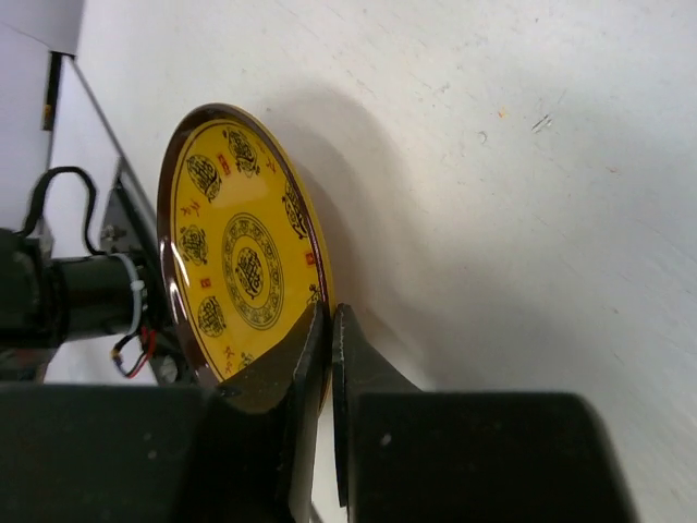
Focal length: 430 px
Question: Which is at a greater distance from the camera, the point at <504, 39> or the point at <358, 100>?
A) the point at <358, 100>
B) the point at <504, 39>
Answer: A

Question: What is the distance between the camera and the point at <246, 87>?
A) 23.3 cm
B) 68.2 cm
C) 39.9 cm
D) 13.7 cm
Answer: A

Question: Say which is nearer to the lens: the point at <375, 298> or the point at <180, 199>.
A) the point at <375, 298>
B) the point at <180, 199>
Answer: A

